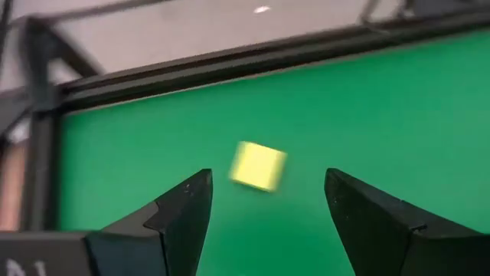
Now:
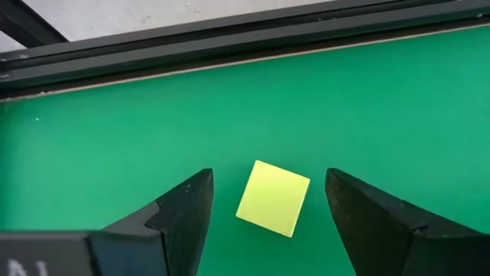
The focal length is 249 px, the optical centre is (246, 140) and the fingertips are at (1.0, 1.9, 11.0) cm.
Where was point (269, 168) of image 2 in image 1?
[256, 147]
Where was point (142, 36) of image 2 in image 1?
[162, 66]
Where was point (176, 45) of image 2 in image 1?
[187, 70]
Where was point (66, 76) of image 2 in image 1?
[106, 96]
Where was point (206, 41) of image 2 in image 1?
[209, 66]
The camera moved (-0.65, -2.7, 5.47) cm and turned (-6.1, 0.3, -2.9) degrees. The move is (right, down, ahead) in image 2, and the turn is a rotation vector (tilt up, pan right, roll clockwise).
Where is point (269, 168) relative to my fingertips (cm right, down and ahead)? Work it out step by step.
Match in image 1: (256, 147)
Lens distortion: small
With the camera's turn undone = (256, 147) rotated by (6.1, -0.3, 2.9) degrees = (255, 121)
Disparity in y = 121 - 168 = -47 px
Pixels from centre = 121 - 140 = -19 px
Depth = (focal length × move down - pixels from centre × move ahead) / disparity = (249 × (-2.7) - (-19) × 5.47) / (-47) = (-672.3 - (-103.93)) / (-47) = -568.37 / (-47) = 12.1 cm
Right of the camera = (x - centre x) × depth / focal length = (269 - 246) × 12.1 / 249 = 1.1 cm
Down from the camera = (y - centre y) × depth / focal length = (168 - 140) × 12.1 / 249 = 1.4 cm
From the fingertips = (right, down, depth) - fingertips = (1.1, 1.4, 12.1) - (1.0, 1.9, 11.0) = (0.1, -0.5, 1.1) cm
Between the fingers? maybe
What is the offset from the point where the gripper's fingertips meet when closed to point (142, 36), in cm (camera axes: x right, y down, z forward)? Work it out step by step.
Match in image 1: (162, 66)
Lens distortion: small
With the camera's turn undone = (162, 66) rotated by (6.1, -0.3, 2.9) degrees = (162, 31)
Disparity in x = 162 - 142 = 20 px
Pixels from centre = 162 - 246 = -84 px
Depth = (focal length × move right - pixels from centre × move ahead) / disparity = (249 × (-0.65) - (-84) × 5.47) / 20 = (-161.85 - (-459.48)) / 20 = 297.63 / 20 = 14.9 cm
Right of the camera = (x - centre x) × depth / focal length = (142 - 246) × 14.9 / 249 = -6.2 cm
Down from the camera = (y - centre y) × depth / focal length = (36 - 140) × 14.9 / 249 = -6.2 cm
From the fingertips = (right, down, depth) - fingertips = (-6.2, -6.2, 14.9) - (1.0, 1.9, 11.0) = (-7.2, -8.1, 3.9) cm
Between the fingers? no
